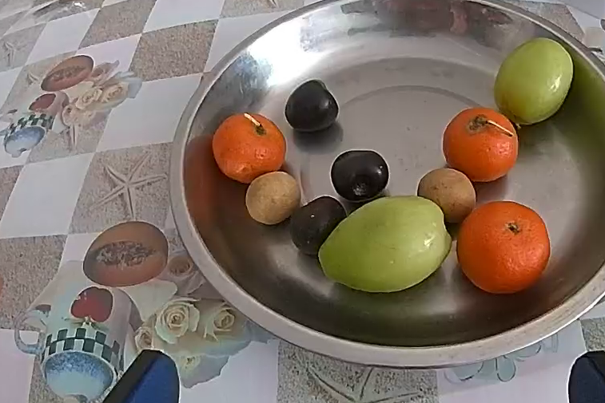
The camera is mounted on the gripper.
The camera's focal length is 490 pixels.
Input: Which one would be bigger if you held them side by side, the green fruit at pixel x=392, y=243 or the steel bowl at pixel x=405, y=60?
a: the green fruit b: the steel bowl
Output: b
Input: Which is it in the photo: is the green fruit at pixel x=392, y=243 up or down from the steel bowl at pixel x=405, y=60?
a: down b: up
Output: a
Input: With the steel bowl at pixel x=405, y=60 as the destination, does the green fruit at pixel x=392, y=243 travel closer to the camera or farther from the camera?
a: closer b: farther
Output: b
